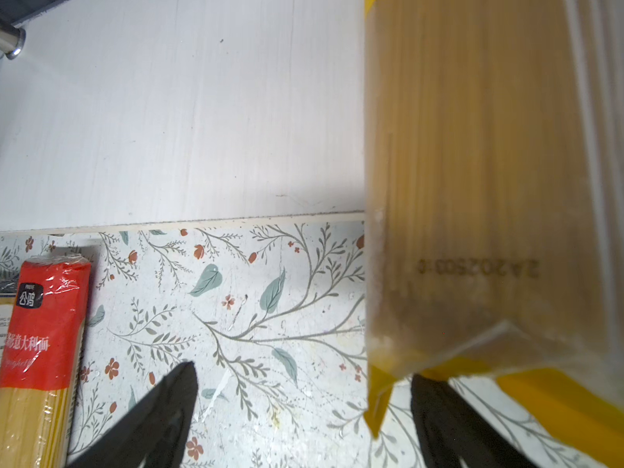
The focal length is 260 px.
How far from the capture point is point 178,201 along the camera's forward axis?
150mm

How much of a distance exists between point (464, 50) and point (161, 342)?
10.29 inches

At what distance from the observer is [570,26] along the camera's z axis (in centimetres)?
7.2

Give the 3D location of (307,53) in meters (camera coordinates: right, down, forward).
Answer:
(-0.003, -0.089, 0.136)

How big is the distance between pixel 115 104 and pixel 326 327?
0.209 metres

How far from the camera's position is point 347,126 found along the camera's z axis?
12.3 centimetres

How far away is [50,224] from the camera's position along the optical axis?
0.611 feet

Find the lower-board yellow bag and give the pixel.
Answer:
[490,162]

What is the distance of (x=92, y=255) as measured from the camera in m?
0.262

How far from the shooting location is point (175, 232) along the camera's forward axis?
0.758 ft

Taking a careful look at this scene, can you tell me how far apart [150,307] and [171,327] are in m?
0.029

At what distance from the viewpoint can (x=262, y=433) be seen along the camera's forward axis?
181 mm

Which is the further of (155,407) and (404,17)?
(404,17)

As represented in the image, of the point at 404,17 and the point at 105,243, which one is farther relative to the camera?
the point at 105,243

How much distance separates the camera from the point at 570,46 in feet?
0.234

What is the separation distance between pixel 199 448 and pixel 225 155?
0.651 feet

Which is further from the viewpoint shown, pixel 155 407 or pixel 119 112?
pixel 119 112

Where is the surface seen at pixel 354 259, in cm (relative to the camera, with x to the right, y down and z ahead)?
(2.8, 1.6, 17.8)
